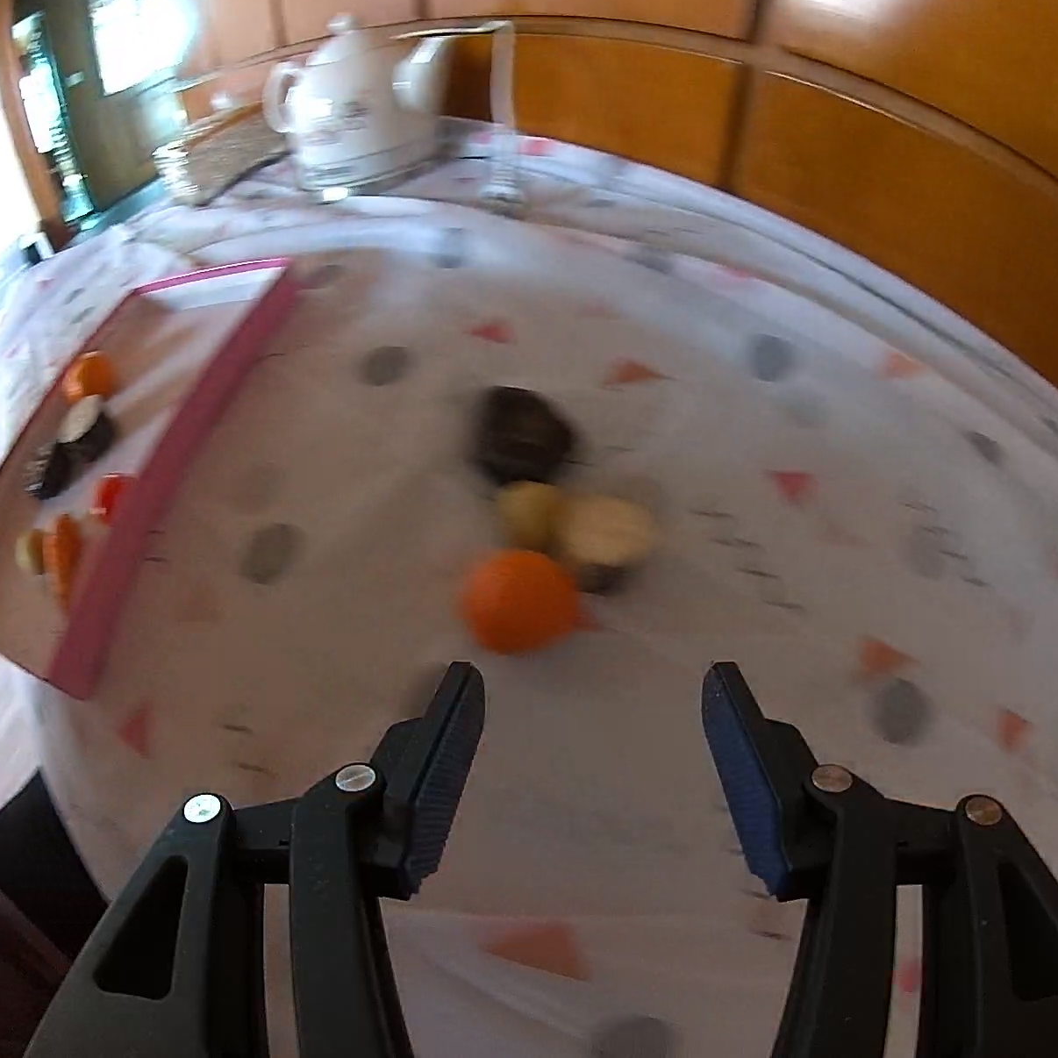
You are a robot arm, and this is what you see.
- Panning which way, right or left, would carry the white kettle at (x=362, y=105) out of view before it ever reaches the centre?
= right
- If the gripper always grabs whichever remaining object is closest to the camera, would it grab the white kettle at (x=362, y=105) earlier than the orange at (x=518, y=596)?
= no
